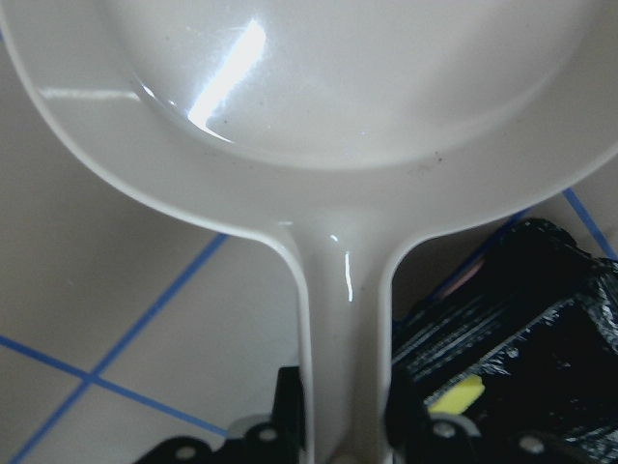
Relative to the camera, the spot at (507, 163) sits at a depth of 0.158 meters.
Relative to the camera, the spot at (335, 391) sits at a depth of 0.141 meters.
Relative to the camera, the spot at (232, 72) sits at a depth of 0.184 meters.
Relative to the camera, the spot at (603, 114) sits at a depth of 0.143 meters.
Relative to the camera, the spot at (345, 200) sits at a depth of 0.166 meters.
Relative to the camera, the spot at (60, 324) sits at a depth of 0.430 meters.
